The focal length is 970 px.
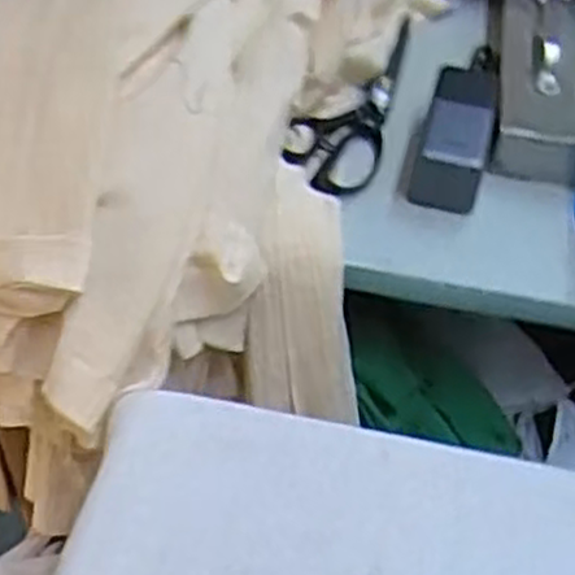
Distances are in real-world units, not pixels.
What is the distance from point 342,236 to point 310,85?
150 millimetres

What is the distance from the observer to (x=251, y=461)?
23.03 inches

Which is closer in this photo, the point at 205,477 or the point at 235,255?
the point at 205,477

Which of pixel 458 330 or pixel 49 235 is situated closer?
pixel 49 235

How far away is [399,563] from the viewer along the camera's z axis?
1.780 ft

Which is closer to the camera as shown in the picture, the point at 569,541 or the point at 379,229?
the point at 569,541

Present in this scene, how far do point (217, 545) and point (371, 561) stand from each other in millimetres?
88

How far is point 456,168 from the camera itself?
29.80 inches

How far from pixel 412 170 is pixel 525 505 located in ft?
1.014

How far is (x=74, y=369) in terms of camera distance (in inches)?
25.27

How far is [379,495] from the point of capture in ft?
1.877

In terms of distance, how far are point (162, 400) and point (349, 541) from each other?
156 millimetres

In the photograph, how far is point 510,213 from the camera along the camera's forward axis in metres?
0.772

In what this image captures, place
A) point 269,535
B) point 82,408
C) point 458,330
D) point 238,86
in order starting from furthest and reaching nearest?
point 458,330, point 238,86, point 82,408, point 269,535

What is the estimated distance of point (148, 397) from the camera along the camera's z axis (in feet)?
2.056

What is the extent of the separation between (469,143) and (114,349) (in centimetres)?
31.8

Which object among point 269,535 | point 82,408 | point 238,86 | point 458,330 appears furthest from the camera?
point 458,330

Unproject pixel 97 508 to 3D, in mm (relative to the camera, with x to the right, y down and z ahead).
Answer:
(-112, 130, 570)

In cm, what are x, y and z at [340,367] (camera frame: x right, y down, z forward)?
(4.1, 6.2, 74.6)

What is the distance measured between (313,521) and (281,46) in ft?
1.317

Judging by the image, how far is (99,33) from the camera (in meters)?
0.690

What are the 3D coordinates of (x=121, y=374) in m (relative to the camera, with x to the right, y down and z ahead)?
(-0.112, 0.059, 0.655)

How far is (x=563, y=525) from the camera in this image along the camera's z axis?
56.9 cm
